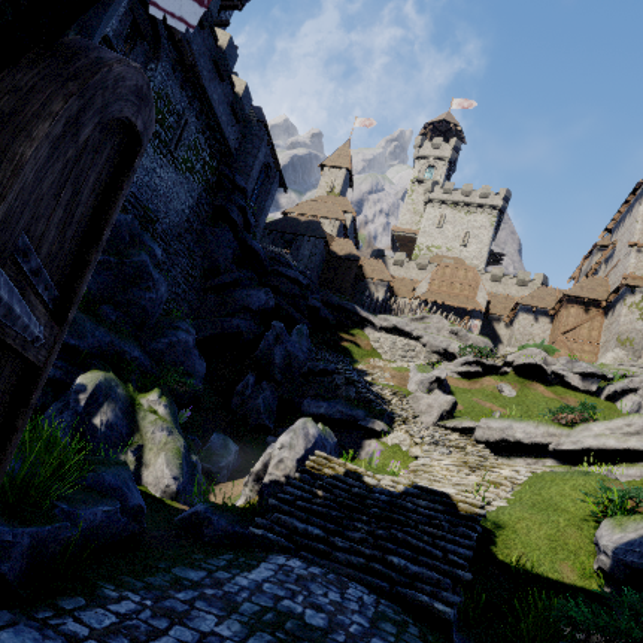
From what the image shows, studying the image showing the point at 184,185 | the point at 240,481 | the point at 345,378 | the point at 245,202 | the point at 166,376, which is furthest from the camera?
the point at 245,202

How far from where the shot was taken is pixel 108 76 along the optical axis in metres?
1.79

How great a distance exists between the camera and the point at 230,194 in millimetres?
31158

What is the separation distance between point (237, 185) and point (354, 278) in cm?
1895

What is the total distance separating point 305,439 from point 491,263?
7124cm

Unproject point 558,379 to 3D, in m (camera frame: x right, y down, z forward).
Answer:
(13.89, 3.64, 29.91)

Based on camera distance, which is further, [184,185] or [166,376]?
[184,185]

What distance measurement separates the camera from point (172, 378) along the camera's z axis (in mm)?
17572

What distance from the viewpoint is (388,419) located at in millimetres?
20858

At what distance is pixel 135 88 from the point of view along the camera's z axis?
2199 millimetres

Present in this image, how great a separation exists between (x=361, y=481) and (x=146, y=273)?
40.9 feet

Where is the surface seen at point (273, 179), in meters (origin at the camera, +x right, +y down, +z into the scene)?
(-3.93, -10.87, 38.79)

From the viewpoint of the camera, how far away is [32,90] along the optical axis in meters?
1.45

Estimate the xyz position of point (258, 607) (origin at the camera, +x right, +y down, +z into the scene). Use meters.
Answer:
(-0.71, 3.29, 5.08)

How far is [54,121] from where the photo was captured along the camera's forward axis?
1.44m

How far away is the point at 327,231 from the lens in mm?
52145

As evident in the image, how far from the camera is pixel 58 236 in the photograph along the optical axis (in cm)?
207

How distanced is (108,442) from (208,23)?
74.1 feet

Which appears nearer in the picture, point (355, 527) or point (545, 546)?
point (355, 527)

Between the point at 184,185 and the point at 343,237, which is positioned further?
the point at 343,237

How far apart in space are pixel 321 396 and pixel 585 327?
28190mm

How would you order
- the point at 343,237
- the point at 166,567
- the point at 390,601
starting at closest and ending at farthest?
the point at 166,567, the point at 390,601, the point at 343,237

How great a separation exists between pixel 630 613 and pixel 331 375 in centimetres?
1900
